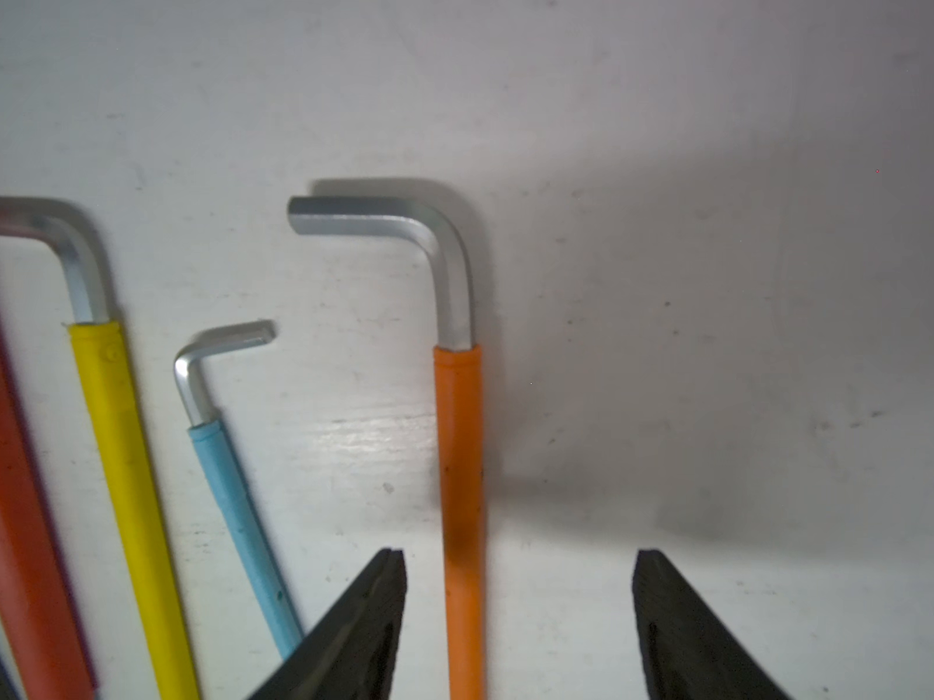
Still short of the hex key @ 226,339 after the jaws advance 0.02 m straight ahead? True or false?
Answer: true
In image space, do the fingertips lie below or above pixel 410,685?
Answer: above
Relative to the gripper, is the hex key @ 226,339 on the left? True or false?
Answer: true
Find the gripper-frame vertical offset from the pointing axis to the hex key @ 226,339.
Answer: up: 0.043 m
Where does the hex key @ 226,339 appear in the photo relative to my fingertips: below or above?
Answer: above
